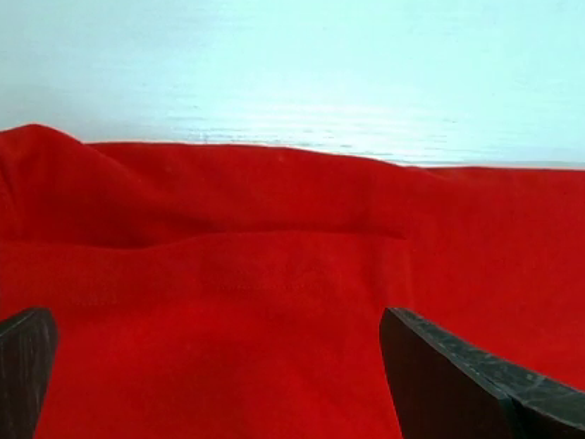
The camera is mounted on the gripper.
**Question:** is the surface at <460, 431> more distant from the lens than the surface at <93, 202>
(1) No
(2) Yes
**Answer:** (1) No

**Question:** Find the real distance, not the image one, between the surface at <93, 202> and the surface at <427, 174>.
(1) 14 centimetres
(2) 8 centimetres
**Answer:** (1) 14 centimetres

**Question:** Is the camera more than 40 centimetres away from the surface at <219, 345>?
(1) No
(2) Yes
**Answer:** (1) No

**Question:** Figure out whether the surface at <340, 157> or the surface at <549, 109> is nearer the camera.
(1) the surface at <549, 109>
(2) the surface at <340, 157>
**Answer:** (2) the surface at <340, 157>

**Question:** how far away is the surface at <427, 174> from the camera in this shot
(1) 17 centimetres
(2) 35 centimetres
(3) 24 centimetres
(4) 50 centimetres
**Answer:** (3) 24 centimetres

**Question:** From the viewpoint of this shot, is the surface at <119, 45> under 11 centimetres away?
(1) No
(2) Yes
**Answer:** (1) No

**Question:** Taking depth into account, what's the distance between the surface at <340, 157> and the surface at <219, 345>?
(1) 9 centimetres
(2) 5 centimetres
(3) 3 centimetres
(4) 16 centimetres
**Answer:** (1) 9 centimetres

